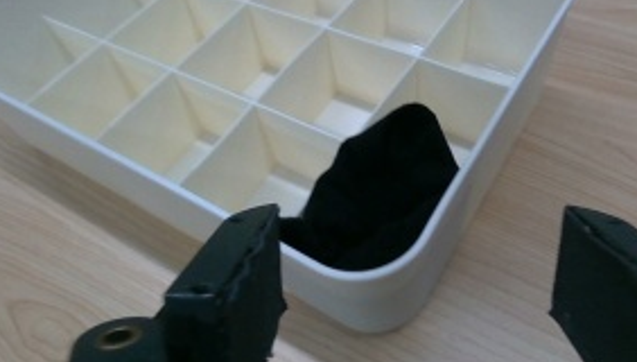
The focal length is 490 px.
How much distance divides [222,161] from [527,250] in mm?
153

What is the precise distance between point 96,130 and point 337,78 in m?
0.150

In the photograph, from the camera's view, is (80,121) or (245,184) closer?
(245,184)

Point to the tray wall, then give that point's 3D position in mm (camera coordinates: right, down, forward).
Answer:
(385, 299), at (24, 43, 176)

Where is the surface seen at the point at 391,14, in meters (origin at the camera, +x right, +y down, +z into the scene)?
(0.048, -0.107, 0.319)

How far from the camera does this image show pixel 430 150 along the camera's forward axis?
0.625 feet

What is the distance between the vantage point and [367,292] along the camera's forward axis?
165 millimetres

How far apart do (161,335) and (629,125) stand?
0.275 meters

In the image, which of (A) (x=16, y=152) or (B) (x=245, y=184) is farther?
(A) (x=16, y=152)

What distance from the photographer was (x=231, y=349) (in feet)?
0.233

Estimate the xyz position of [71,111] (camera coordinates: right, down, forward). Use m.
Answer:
(-0.139, -0.039, 0.299)

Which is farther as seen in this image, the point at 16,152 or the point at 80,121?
the point at 16,152

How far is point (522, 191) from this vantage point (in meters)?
0.246

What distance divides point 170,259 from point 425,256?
15.1 cm

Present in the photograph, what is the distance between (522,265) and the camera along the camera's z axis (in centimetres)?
22.2

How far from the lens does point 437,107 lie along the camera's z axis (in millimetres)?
263

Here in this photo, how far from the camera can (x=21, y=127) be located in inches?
11.06

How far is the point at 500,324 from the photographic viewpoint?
208 mm
